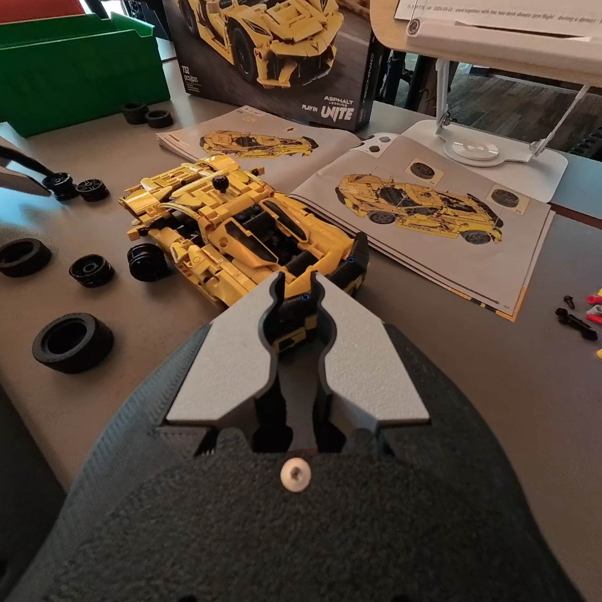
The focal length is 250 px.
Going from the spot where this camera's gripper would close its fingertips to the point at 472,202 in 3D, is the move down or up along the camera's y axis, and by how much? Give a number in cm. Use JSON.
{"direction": "up", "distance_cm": 10.3}

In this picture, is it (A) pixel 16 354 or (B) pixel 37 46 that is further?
(B) pixel 37 46

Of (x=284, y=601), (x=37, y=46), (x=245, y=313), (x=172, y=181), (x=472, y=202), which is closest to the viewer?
(x=284, y=601)

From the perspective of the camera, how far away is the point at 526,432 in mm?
168

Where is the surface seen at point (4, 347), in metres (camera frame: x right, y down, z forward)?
(-0.241, 0.038, 0.205)

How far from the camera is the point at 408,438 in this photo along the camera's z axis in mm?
60

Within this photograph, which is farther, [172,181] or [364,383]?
[172,181]

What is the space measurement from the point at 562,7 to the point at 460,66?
12.560 feet

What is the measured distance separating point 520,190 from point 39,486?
1.736 ft

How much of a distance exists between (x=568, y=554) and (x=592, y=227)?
0.325 metres

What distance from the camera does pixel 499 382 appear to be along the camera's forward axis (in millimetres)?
187

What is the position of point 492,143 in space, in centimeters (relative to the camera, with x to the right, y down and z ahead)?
(29.3, -24.2, 38.7)

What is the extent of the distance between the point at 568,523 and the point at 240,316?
21.5 centimetres

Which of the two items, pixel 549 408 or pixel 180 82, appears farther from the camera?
pixel 180 82

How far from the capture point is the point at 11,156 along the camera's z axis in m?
0.299

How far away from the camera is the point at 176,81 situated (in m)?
0.586

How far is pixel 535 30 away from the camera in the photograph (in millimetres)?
223

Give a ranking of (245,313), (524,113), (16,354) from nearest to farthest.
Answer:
(245,313) < (16,354) < (524,113)

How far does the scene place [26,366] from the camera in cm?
19.6

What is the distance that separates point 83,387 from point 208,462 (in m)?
0.199

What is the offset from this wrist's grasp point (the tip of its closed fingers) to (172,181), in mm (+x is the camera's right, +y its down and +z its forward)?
(-140, -116, 125)

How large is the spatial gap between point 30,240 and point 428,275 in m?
0.402

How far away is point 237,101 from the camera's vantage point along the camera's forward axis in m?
0.489

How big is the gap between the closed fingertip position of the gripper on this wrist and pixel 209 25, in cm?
54.1

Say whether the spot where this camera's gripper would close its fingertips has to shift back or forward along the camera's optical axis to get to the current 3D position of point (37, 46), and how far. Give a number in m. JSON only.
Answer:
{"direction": "forward", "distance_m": 0.215}

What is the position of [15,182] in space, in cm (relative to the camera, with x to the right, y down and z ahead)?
(-32.2, -13.4, 28.6)

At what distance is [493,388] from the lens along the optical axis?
7.28 inches
